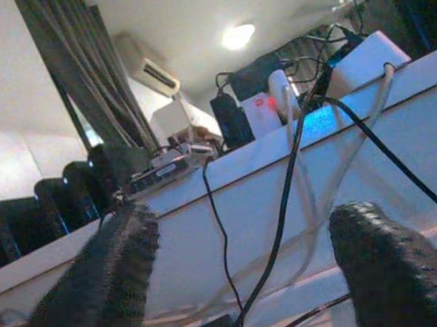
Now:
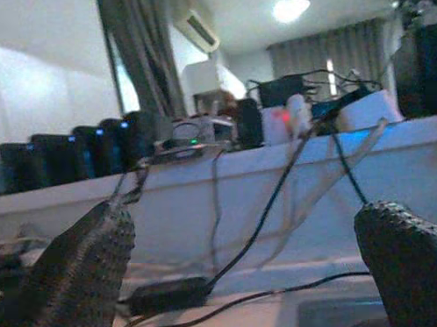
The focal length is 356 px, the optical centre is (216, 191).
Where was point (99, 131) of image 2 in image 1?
[65, 181]
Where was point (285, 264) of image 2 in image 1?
[322, 272]
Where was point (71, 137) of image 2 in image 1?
[34, 196]
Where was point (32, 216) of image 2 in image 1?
[8, 298]
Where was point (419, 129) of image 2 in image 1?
[434, 64]
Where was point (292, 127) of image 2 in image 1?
[282, 111]
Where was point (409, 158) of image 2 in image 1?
[432, 102]
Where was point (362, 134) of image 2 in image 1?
[370, 89]
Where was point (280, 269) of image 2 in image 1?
[317, 280]
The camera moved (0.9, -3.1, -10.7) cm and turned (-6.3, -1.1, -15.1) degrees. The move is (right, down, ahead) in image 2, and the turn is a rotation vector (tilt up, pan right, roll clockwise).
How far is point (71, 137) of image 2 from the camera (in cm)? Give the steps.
Same point in image 1: (34, 196)
Lens distortion: small
With the camera's turn undone = (34, 196) rotated by (6.3, 1.1, 15.1) degrees = (50, 110)
Disparity in y = 110 − 137 = -27 px
Pixels from centre = 110 − 191 = -81 px
Depth = (focal length × move down − pixels from centre × move ahead) ÷ disparity = (356 × (-3.1) − (-81) × (-10.7)) ÷ (-27) = (-1103.6 − 866.7) ÷ (-27) = -1970.3 ÷ (-27) = 73.0 cm
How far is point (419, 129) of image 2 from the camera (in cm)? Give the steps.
Same point in image 1: (434, 64)
Lens distortion: small
With the camera's turn undone = (434, 64) rotated by (6.3, 1.1, 15.1) degrees = (484, 83)
Disparity in x = 484 − 419 = 65 px
Pixels from centre = 484 − 216 = 268 px
Depth = (focal length × move right − pixels from centre × move ahead) ÷ disparity = (356 × 0.9 − 268 × (-10.7)) ÷ 65 = (320.4 − (-2867.6)) ÷ 65 = 3188 ÷ 65 = 49.0 cm
